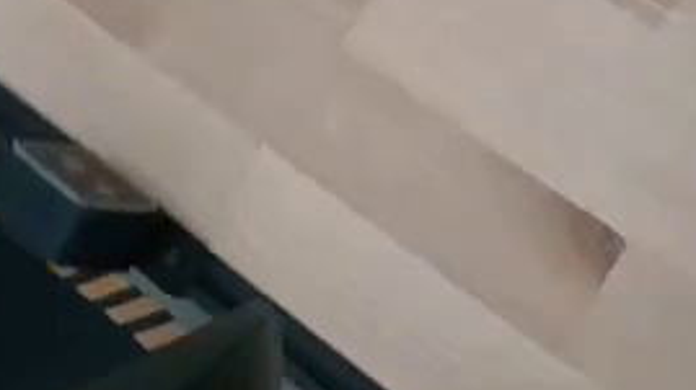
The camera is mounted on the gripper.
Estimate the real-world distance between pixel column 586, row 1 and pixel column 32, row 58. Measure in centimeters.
approximately 23.4 centimeters
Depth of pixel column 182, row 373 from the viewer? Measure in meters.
approximately 0.085 meters
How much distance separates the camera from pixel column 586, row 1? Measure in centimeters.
approximately 29.1 centimeters
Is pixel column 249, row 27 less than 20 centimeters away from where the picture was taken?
no
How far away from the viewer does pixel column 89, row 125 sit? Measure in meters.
approximately 0.362 meters
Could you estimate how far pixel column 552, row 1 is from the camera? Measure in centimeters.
approximately 29.6 centimeters
